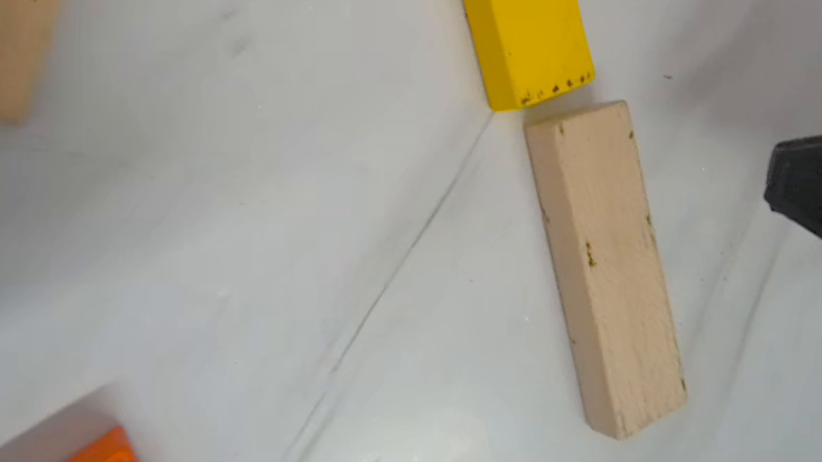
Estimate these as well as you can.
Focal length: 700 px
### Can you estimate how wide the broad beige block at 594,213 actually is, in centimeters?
3.2 cm

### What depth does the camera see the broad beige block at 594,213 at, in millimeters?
199 mm

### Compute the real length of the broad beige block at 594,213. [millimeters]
88 mm

